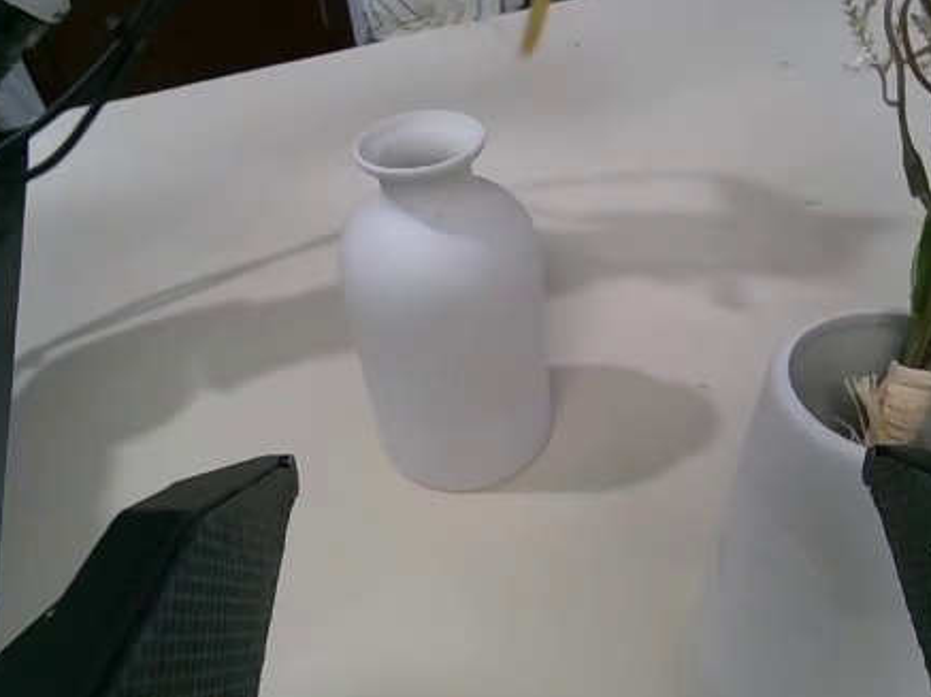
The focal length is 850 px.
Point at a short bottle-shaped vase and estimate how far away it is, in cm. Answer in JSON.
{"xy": [444, 310], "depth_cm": 28.8}
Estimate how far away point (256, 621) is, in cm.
8.7
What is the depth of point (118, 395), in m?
0.406
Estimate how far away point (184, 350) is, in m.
0.428
